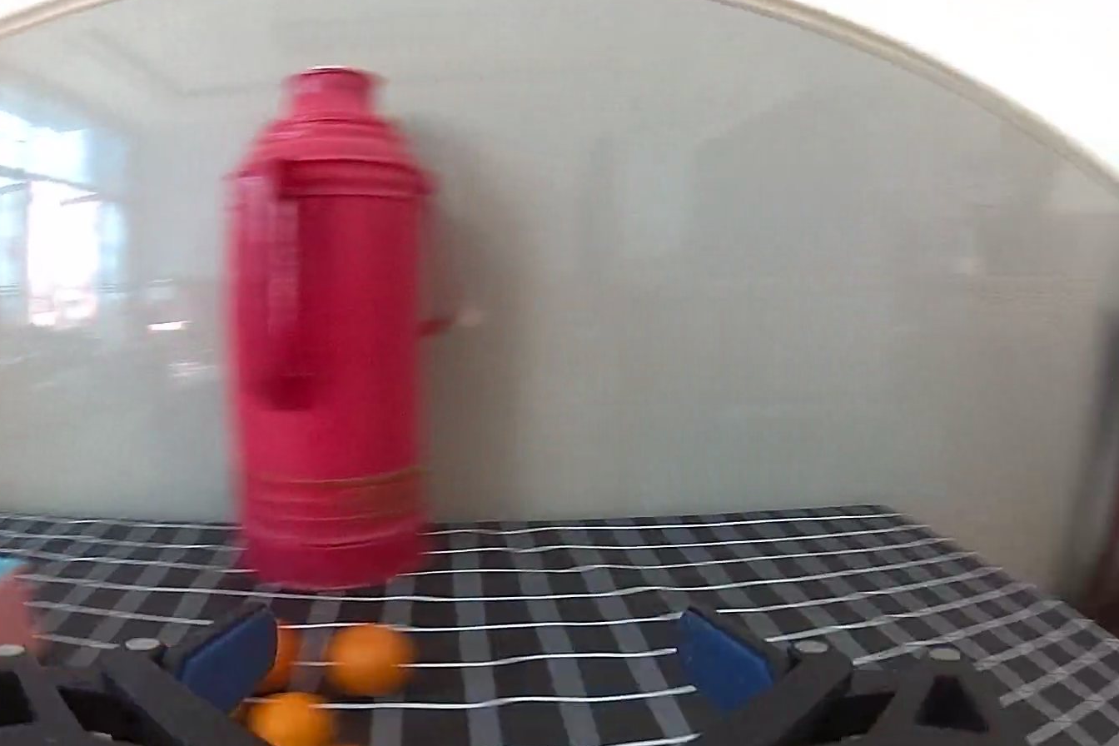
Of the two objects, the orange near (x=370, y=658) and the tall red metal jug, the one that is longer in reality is the tall red metal jug.
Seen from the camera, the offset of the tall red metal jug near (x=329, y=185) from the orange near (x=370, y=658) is 3.8 cm to the left, 25.8 cm up and 5.6 cm forward.
